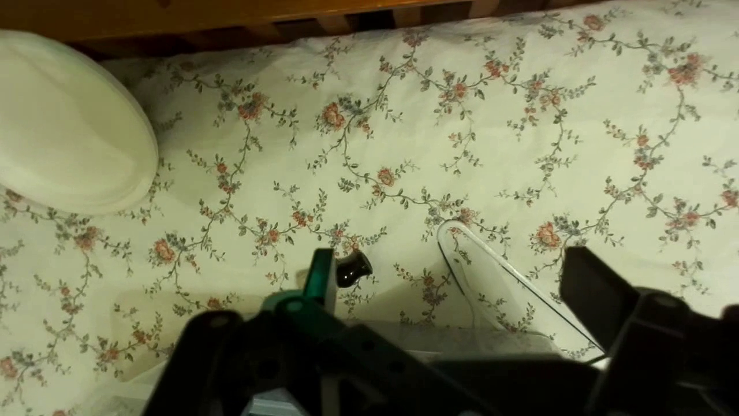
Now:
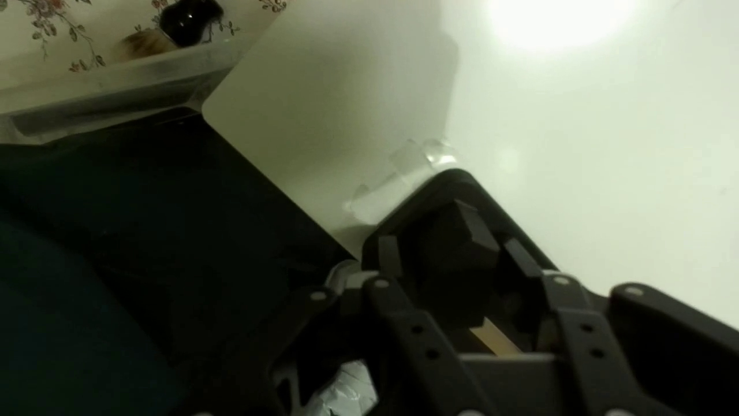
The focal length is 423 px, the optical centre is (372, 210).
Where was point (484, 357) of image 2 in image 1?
on the gripper
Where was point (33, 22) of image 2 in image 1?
[256, 246]
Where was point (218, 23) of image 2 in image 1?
[367, 275]
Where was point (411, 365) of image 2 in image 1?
on the gripper
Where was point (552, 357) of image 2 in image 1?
on the gripper
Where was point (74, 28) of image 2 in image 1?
[279, 254]
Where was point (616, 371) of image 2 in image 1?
on the gripper
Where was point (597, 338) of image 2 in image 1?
on the gripper
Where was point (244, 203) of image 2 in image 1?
out of view
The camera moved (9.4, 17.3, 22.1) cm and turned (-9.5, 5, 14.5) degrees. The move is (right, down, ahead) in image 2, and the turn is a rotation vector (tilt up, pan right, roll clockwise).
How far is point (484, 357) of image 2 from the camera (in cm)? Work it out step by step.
Match in image 1: it moves with the camera, so can't triangulate
Depth ≈ 9.8 cm
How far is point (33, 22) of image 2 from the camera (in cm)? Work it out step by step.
Match in image 1: (256, 246)
Lens distortion: small
With the camera's turn undone = (256, 246) rotated by (9.5, -5, -14.5) degrees = (221, 210)
Shift in x = 221 - 33 = 188 px
Pixels from centre = 221 - 372 = -151 px
Depth = (focal length × move right - pixels from centre × move ahead) / shift = (423 × 9.4 - (-151) × 22.1) / 188 = (3976.2 - (-3337.1)) / 188 = 7313.3 / 188 = 38.9 cm
